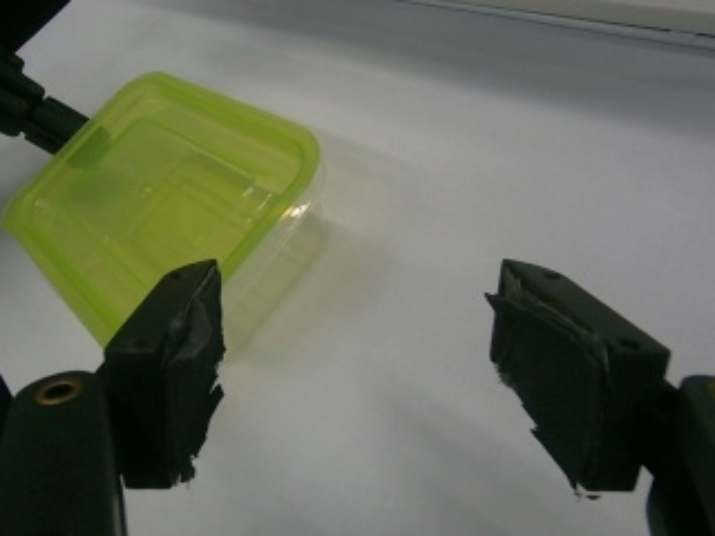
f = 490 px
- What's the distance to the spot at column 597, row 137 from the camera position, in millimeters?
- Roughly 205 millimeters from the viewpoint.
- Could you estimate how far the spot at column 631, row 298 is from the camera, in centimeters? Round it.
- That's 17 centimeters.
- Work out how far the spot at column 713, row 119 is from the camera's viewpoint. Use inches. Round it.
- 8 inches or so.
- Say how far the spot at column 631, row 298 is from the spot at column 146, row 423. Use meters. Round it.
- Roughly 0.16 meters.
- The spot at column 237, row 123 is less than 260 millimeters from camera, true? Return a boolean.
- True
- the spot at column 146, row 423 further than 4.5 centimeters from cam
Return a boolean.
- True
